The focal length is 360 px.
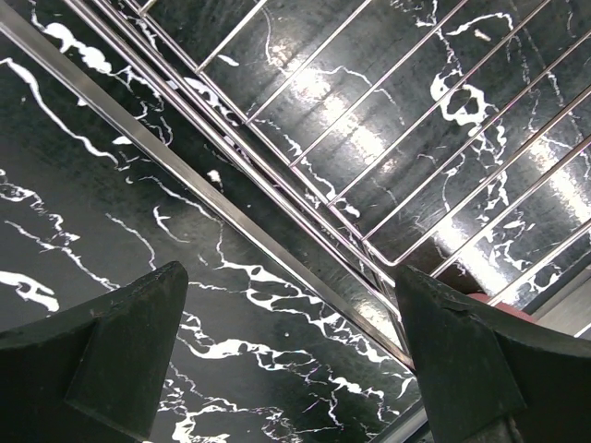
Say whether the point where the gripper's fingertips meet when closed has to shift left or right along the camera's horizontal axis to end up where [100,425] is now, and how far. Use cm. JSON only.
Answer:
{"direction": "left", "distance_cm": 4.4}

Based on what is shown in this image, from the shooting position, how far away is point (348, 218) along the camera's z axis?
0.226 meters

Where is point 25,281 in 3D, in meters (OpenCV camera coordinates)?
(-0.152, 0.032, 0.199)

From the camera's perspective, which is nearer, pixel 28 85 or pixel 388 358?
pixel 28 85

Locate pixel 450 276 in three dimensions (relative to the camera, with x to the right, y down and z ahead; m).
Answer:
(0.112, 0.038, 0.263)

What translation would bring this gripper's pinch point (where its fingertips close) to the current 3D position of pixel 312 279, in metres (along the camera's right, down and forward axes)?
(0.012, 0.016, 0.088)

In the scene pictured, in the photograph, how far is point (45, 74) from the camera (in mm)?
163

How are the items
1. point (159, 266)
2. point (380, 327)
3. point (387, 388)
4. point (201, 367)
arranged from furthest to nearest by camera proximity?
point (387, 388) → point (380, 327) → point (201, 367) → point (159, 266)

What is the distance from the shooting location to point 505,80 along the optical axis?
8.33 inches

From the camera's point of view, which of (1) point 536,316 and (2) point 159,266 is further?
(1) point 536,316

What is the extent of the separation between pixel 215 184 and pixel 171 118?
1.60 inches

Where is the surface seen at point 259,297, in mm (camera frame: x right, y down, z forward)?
(-25, 47, 235)

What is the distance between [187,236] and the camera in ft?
0.685

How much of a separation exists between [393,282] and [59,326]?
0.211 metres

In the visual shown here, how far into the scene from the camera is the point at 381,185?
22.2 cm

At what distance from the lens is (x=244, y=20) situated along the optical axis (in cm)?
17.2

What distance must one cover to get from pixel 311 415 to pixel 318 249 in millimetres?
152

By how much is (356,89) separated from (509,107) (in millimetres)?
101

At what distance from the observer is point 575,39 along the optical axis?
0.211 metres

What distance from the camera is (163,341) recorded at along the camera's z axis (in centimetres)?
12.3

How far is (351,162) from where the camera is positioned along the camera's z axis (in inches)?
8.34

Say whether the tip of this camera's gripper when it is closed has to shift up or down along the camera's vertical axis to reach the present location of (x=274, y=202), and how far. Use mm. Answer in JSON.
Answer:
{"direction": "up", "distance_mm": 32}

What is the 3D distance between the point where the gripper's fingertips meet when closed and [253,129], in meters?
0.085

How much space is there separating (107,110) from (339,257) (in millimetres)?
156

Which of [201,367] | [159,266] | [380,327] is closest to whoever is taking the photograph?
[159,266]

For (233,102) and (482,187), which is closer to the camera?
(233,102)

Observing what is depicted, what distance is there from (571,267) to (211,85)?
30.3cm
